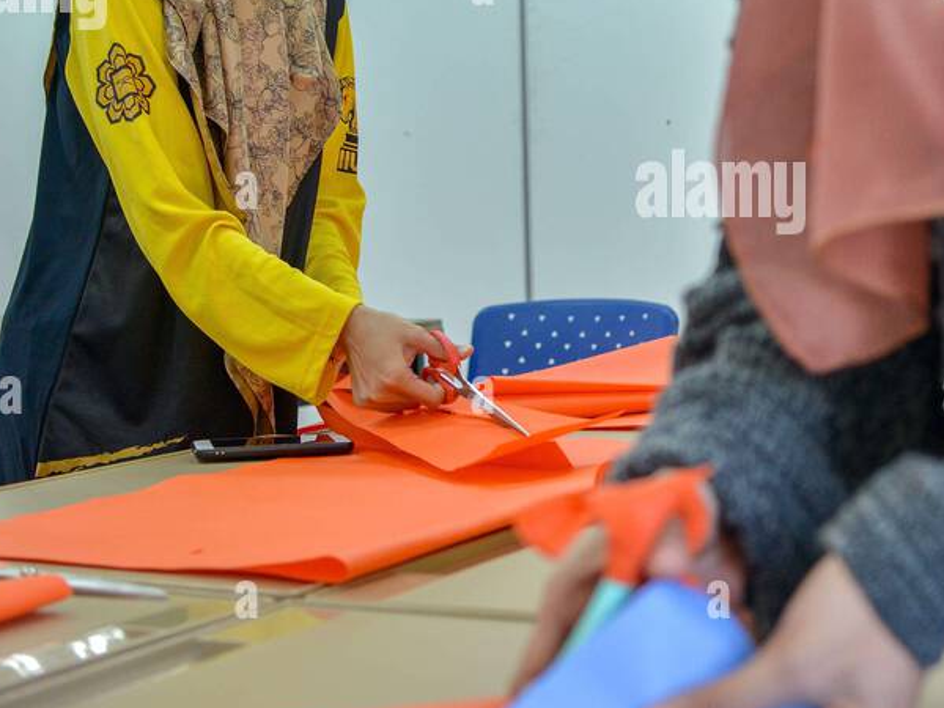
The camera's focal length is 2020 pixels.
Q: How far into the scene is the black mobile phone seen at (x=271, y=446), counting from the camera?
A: Roughly 1.79 meters
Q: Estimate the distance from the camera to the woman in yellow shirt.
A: Roughly 2.04 meters
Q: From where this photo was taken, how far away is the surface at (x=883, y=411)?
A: Roughly 1.13 meters
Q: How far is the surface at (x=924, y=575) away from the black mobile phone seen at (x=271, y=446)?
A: Roughly 0.96 meters
